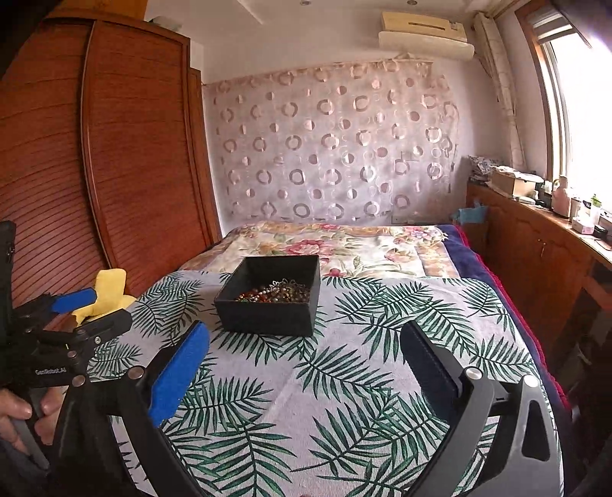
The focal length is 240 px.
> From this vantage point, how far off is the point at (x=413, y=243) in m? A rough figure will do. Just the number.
1.17
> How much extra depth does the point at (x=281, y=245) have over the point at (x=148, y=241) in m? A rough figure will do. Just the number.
0.37
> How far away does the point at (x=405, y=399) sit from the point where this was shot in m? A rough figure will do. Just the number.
0.19
